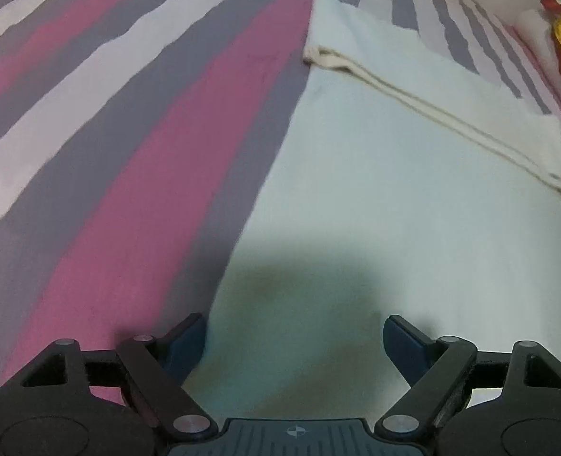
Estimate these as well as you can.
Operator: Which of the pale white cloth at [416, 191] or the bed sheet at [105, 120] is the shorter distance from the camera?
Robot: the bed sheet
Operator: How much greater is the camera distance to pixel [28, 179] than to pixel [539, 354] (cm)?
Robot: 8.7 cm
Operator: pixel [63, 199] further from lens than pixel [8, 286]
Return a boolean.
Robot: true
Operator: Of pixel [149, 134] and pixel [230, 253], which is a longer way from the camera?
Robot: pixel [149, 134]
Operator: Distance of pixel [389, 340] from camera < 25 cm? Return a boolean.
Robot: true
